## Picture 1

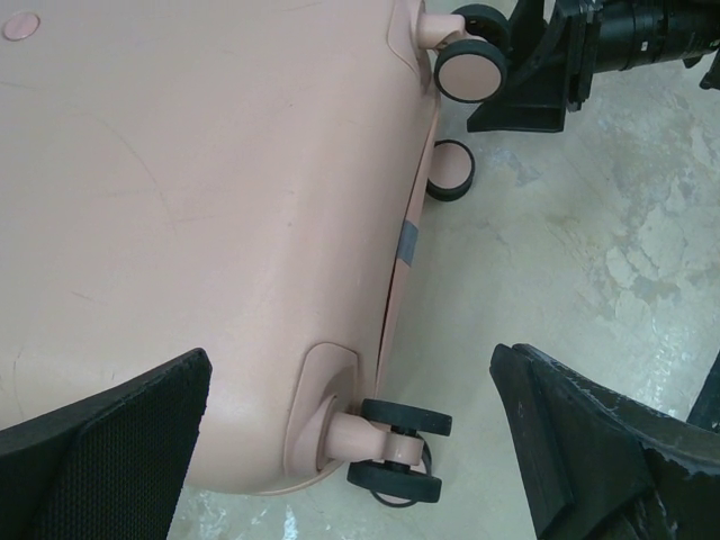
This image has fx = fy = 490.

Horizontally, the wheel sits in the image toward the right.
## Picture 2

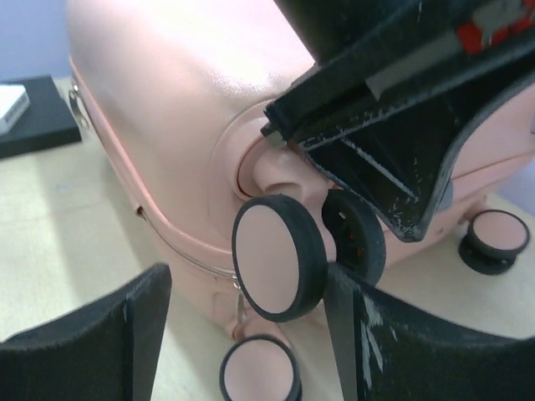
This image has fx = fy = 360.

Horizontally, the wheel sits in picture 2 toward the right.
